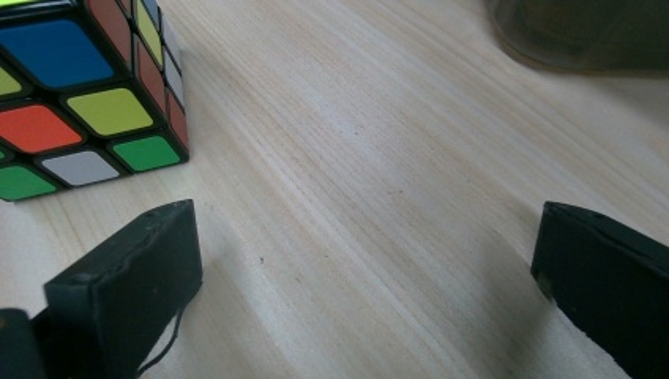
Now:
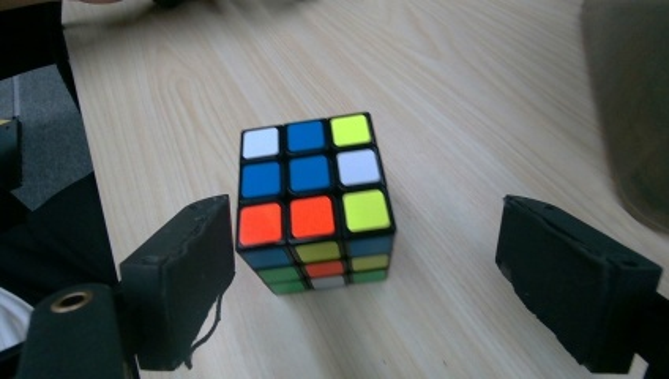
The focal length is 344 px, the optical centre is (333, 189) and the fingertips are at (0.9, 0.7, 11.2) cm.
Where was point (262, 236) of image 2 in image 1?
out of view
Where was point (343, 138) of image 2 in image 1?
out of view
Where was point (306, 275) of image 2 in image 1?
[20, 152]
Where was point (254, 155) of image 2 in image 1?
out of view
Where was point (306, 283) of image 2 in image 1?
[43, 172]
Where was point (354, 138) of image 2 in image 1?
out of view
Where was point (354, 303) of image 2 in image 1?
[136, 200]
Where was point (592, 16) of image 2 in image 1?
out of view
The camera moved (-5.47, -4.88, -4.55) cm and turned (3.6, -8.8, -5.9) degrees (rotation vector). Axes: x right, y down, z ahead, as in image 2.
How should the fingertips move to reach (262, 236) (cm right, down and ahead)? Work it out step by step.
Match in image 1: out of view, so can't triangulate
Estimated depth ≈ 12.1 cm
Right of the camera = (x − centre x) × depth ÷ focal length = (262 − 333) × 12.1 ÷ 344 = -2.5 cm
Down from the camera = (y − centre y) × depth ÷ focal length = (236 − 189) × 12.1 ÷ 344 = 1.7 cm
From the fingertips = (right, down, depth) − fingertips = (-2.5, 1.7, 12.1) − (0.9, 0.7, 11.2) = (-3.4, 1.0, 0.9) cm
Between the fingers? maybe
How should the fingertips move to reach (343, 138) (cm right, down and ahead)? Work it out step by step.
Match in image 1: out of view, so can't triangulate
Estimated depth ≈ 14.2 cm
Right of the camera = (x − centre x) × depth ÷ focal length = (343 − 333) × 14.2 ÷ 344 = 0.4 cm
Down from the camera = (y − centre y) × depth ÷ focal length = (138 − 189) × 14.2 ÷ 344 = -2.1 cm
From the fingertips = (right, down, depth) − fingertips = (0.4, -2.1, 14.2) − (0.9, 0.7, 11.2) = (-0.5, -2.8, 3.0) cm
Between the fingers? no
